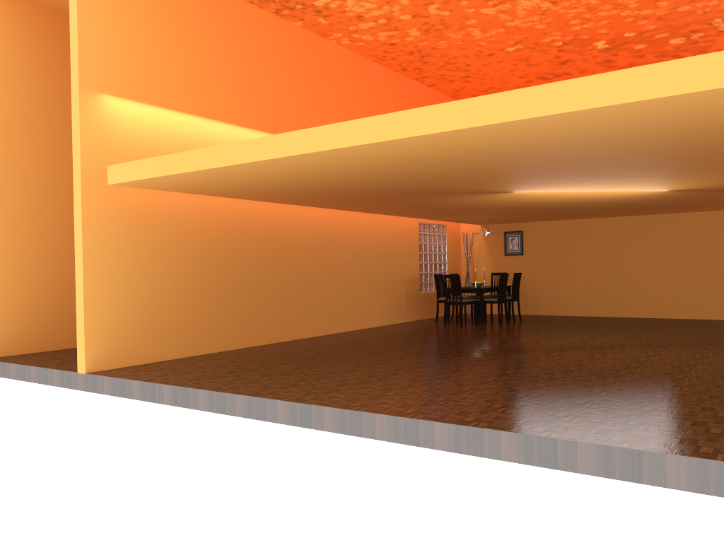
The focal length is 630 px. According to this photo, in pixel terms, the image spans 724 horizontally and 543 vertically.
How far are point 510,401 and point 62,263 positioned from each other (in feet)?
19.6

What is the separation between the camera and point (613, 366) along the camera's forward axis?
18.4ft

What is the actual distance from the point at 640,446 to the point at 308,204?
522 cm

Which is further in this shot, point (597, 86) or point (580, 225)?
point (580, 225)

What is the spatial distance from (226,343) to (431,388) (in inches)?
129

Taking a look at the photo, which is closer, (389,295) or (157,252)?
(157,252)

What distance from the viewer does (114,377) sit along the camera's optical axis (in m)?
5.56

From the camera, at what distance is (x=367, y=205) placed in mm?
7870

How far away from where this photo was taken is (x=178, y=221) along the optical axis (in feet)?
22.1

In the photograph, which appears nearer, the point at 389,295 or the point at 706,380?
the point at 706,380

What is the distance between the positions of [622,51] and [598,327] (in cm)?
428

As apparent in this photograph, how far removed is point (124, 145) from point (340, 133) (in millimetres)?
3066

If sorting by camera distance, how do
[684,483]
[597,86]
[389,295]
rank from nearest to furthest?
[684,483], [597,86], [389,295]

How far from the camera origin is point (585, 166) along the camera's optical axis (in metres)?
5.10

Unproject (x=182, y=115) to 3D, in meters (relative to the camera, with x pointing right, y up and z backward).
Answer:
(-1.95, 1.69, -6.79)

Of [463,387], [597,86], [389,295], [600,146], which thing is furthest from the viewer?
[389,295]

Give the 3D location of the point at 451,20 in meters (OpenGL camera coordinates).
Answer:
(1.19, 3.33, -8.32)

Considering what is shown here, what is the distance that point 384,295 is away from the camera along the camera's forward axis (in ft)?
33.1

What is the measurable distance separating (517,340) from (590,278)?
395 cm

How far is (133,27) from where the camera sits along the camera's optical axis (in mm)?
6303

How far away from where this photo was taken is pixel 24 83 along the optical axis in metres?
7.40

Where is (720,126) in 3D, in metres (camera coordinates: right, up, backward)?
(2.12, 0.85, -3.70)

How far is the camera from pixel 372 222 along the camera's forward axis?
9.82 metres
